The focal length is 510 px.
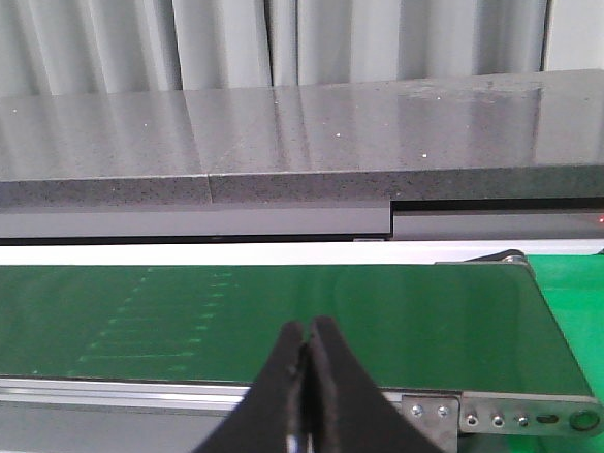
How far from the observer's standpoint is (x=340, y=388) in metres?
0.083

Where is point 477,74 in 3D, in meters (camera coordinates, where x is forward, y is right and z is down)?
(1.127, 0.388, -0.335)

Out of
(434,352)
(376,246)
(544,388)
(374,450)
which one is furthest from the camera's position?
(376,246)

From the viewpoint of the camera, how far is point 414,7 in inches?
43.27

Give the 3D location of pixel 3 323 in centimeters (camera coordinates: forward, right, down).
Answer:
(40.9, -23.7, 7.7)

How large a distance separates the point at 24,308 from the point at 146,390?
0.162 meters

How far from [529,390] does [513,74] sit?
3.130 feet

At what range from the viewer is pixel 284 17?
111.8 centimetres

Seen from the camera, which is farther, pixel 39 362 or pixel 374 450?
pixel 39 362

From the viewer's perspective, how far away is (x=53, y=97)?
4.038ft

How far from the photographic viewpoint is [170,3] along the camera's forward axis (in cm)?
116.1

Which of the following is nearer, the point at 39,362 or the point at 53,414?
the point at 39,362

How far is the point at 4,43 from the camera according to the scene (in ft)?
4.143

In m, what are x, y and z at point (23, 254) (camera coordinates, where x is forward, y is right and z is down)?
(0.657, -0.356, 0.036)

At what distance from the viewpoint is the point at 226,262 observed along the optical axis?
61.3cm

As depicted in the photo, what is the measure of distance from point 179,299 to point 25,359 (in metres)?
0.115

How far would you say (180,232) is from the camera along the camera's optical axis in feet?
2.199

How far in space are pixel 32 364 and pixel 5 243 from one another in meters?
0.415

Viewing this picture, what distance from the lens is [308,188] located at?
0.606 metres

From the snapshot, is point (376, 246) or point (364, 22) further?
point (364, 22)

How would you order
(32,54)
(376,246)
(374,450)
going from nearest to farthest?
(374,450), (376,246), (32,54)

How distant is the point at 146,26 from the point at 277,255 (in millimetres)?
819
